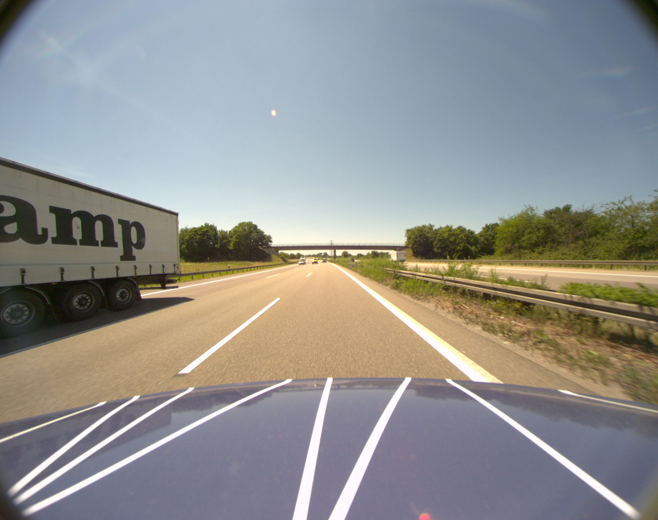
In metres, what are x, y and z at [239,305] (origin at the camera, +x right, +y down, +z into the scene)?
(-3.52, 1.65, 8.92)

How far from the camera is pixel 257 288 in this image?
14.0 meters

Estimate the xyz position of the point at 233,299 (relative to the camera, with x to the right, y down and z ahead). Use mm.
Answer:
(-4392, 1654, 10443)

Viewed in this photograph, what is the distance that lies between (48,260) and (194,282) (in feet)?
49.6

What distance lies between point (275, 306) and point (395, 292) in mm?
5541

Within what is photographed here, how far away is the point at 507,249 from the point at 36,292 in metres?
57.5

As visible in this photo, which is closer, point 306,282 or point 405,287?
point 405,287

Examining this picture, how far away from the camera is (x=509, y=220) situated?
45992 millimetres

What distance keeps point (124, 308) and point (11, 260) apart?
3259 millimetres

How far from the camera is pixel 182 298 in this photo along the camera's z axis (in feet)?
36.5

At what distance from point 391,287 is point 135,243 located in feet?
37.0

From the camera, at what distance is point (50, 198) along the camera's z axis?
6.00 m

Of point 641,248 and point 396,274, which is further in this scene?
point 641,248

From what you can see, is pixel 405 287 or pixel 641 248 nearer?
pixel 405 287

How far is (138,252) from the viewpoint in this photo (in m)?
8.68

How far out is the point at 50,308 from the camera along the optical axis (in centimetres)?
594

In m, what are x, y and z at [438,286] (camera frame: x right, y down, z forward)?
(4.10, 0.90, 8.73)

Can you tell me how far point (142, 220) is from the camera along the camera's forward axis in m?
8.96

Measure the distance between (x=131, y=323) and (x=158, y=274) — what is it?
3466 mm

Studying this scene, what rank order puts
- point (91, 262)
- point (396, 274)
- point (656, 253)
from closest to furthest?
point (91, 262), point (396, 274), point (656, 253)

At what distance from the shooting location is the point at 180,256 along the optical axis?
11.1 metres

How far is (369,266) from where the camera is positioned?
77.7 ft

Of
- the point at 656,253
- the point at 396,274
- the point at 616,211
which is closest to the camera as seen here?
the point at 396,274
